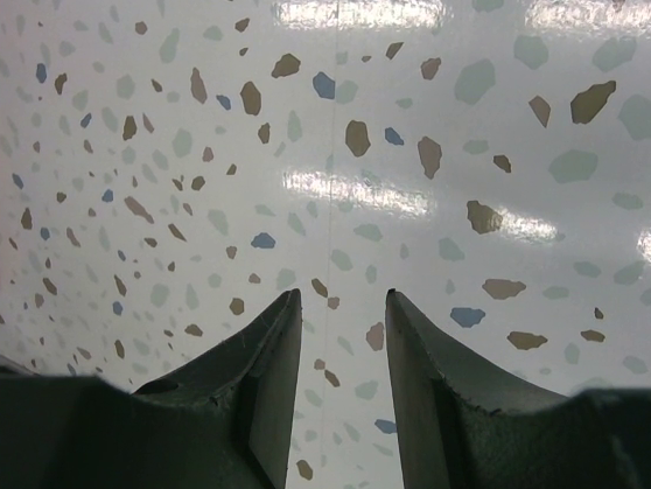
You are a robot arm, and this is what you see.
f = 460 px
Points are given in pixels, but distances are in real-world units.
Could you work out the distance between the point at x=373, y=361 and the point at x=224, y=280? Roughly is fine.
~12 centimetres.
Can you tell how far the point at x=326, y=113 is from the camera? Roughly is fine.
~25 centimetres.
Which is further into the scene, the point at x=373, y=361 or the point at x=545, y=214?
The point at x=373, y=361.
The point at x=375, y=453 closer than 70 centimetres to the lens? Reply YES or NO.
YES.
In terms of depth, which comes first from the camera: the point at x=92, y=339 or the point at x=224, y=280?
The point at x=224, y=280.
